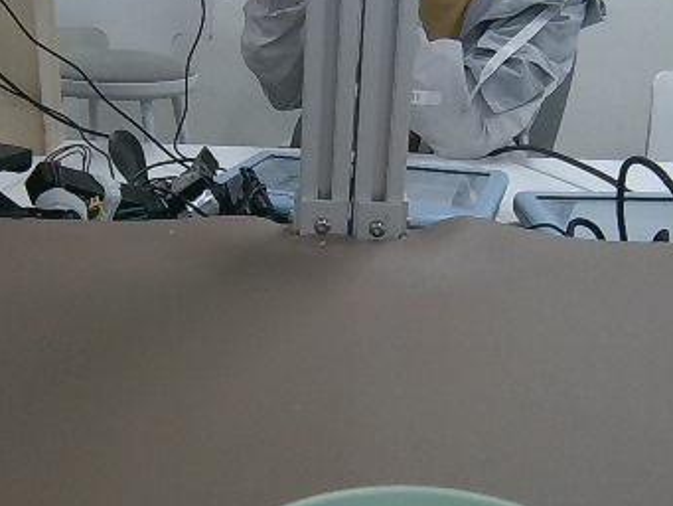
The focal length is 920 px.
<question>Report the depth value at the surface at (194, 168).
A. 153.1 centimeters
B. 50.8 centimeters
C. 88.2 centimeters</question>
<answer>C</answer>
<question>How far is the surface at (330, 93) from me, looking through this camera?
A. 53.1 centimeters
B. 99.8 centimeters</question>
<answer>A</answer>
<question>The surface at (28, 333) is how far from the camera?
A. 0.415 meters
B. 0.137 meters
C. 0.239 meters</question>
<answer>A</answer>
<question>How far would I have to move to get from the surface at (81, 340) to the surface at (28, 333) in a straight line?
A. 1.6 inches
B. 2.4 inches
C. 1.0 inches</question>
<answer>C</answer>
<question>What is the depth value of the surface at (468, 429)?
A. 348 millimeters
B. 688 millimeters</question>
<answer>A</answer>
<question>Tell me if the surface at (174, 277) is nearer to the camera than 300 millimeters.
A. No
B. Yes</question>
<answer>A</answer>
